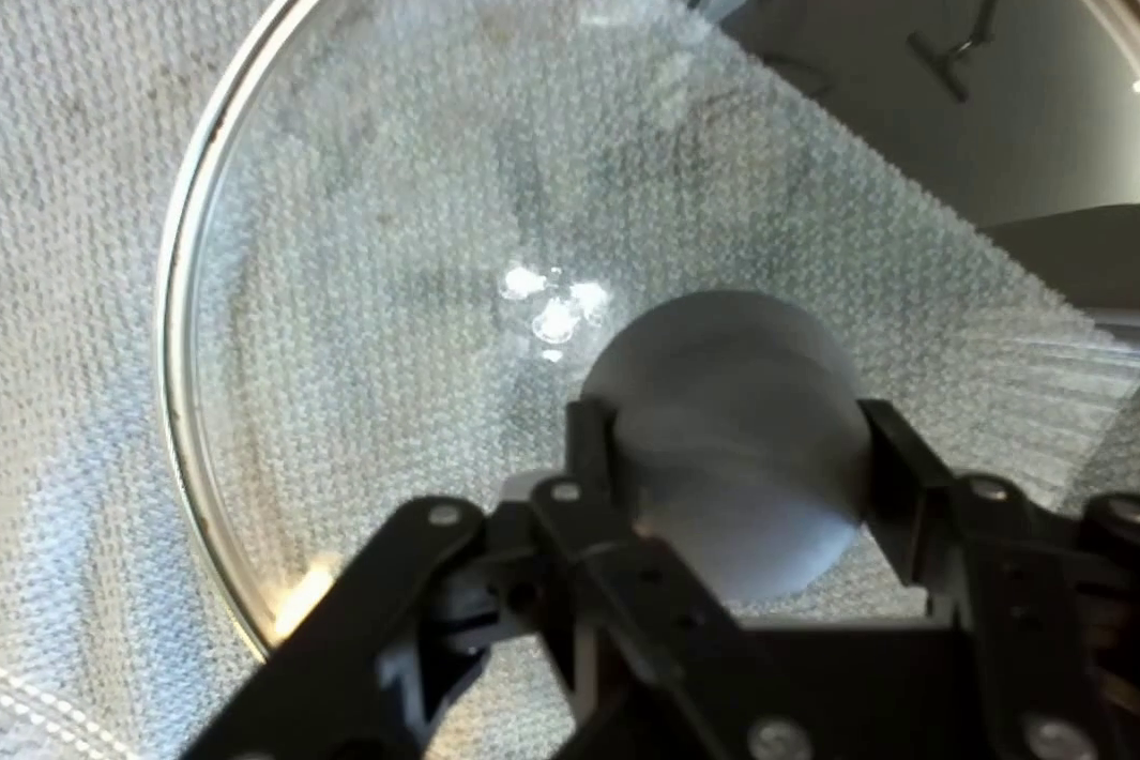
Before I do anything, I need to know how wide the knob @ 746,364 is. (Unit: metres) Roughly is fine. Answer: Approx. 0.05 metres.
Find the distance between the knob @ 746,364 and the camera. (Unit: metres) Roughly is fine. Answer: Approx. 0.15 metres.
